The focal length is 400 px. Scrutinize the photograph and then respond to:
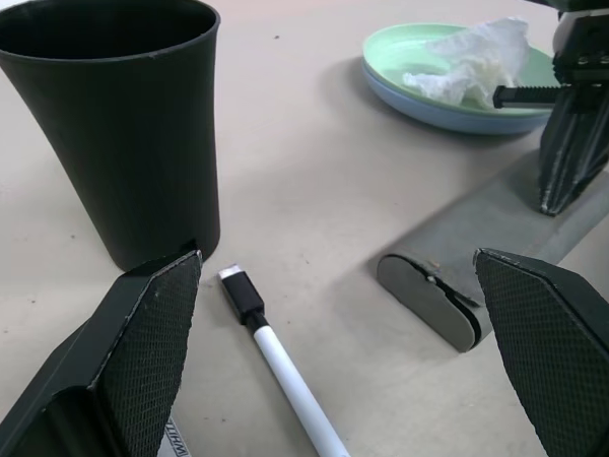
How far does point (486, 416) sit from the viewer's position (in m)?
0.164

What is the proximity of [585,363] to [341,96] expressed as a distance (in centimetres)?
32.7

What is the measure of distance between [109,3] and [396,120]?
0.230m

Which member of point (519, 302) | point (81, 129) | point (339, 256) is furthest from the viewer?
point (339, 256)

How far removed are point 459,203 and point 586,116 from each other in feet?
0.273

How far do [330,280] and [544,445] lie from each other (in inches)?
5.64

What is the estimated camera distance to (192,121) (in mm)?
154

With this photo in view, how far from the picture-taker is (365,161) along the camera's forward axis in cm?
29.2

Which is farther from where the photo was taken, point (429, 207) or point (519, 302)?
point (429, 207)

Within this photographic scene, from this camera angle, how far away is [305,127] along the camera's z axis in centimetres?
31.9

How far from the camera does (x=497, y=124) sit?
29.6 centimetres

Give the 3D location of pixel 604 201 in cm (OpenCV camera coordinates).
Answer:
(17.6, -1.6, 23.2)

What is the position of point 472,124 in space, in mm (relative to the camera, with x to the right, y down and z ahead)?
(126, -78, 299)

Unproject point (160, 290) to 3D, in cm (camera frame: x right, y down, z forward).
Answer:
(-2.8, 1.2, 7.8)

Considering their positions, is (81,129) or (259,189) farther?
(259,189)

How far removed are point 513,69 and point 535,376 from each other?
0.300 meters

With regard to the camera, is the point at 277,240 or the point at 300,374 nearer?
the point at 300,374

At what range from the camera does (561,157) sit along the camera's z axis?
0.700 feet

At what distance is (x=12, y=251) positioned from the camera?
0.206m

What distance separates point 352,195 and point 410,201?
0.125ft

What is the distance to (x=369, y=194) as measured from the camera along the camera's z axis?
26.6 cm

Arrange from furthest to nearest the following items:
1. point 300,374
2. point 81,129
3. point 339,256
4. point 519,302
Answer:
point 339,256 > point 300,374 > point 81,129 > point 519,302

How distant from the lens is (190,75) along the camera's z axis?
0.459 ft
